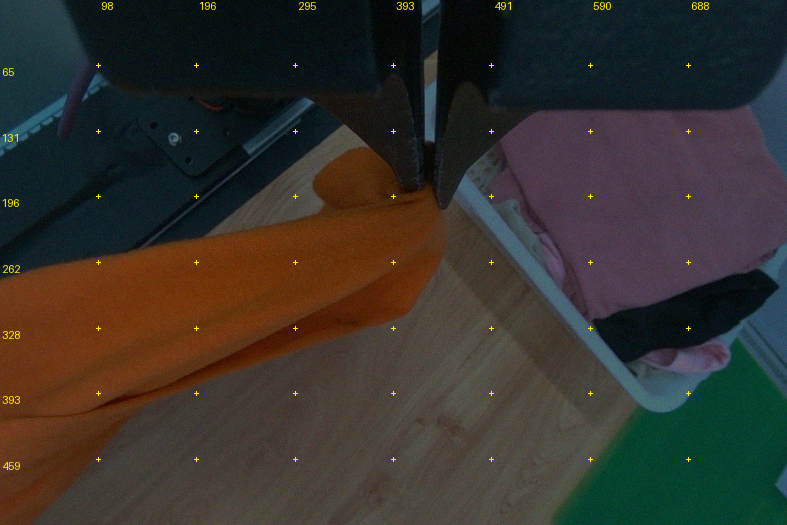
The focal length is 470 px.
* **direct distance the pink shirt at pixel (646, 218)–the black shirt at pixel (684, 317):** 9.3 cm
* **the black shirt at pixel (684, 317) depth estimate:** 41.1 cm
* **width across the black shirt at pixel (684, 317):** 4.5 cm
